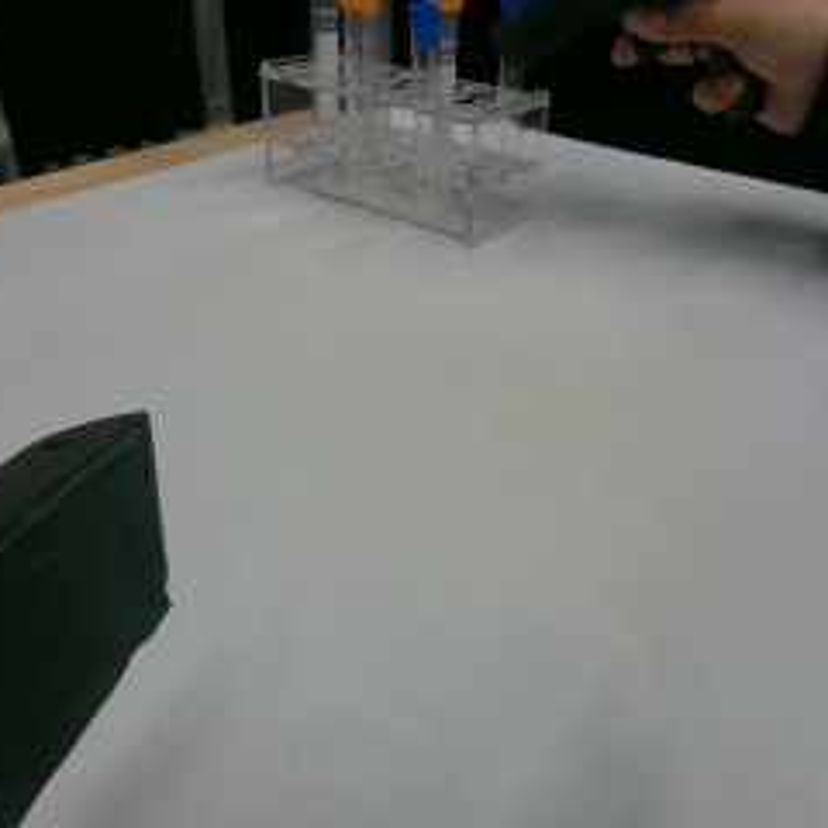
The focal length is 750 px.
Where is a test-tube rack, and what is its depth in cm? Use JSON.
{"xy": [426, 160], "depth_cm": 42.5}
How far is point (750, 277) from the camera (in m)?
0.416
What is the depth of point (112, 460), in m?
0.078
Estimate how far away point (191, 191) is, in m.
0.466
